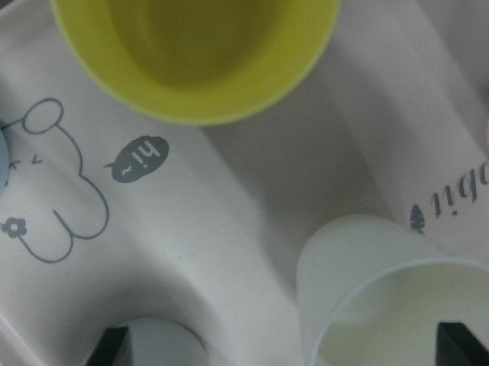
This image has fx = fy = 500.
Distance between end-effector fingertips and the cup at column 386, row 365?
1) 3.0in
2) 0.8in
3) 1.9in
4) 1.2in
1) 3.0in
